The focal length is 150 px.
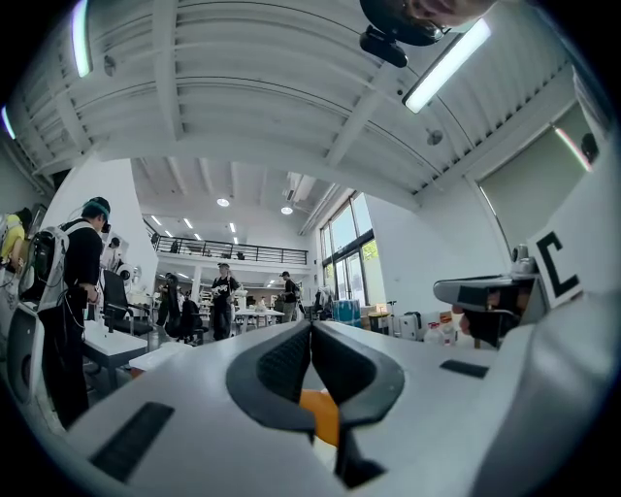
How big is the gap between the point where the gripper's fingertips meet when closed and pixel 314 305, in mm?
6536

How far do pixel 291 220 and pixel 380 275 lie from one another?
5.176m

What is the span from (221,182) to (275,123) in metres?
5.741

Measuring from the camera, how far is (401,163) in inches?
71.56

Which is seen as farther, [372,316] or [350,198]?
[350,198]

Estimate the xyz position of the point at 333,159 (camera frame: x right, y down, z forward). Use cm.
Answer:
(29.5, -110.6, 165.0)

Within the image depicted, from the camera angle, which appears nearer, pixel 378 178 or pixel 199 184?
pixel 378 178

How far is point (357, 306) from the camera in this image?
2.968 metres

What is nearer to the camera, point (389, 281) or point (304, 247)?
point (389, 281)

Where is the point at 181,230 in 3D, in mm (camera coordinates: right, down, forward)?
(-5947, -830, 5537)

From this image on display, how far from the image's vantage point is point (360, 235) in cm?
463.6

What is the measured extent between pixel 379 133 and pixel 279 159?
4.154ft

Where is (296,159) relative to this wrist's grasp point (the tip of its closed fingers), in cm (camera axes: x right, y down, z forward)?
(-16.5, -111.8, 148.6)

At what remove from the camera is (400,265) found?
2.854m

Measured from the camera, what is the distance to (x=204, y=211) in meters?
5.806

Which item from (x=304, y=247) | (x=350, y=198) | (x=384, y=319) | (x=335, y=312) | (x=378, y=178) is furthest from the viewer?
(x=304, y=247)

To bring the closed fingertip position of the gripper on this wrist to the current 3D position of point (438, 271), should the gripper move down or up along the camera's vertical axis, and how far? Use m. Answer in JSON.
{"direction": "down", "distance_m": 0.352}

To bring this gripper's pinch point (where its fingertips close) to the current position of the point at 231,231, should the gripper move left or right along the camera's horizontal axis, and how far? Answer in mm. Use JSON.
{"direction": "left", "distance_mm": 3657}

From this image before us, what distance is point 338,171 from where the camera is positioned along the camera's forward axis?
1768mm

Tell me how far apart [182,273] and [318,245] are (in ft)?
21.968

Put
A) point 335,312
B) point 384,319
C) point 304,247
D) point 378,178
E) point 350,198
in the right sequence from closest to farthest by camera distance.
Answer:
point 378,178 < point 384,319 < point 335,312 < point 350,198 < point 304,247

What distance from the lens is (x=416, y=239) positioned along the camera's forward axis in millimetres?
2525

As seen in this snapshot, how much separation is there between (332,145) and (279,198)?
17.459 feet

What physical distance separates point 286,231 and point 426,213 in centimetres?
597.8

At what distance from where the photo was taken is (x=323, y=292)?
226.04 inches

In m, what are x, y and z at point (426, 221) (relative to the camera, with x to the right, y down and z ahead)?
(2.215, -0.504, 2.325)

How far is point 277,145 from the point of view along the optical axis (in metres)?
1.550
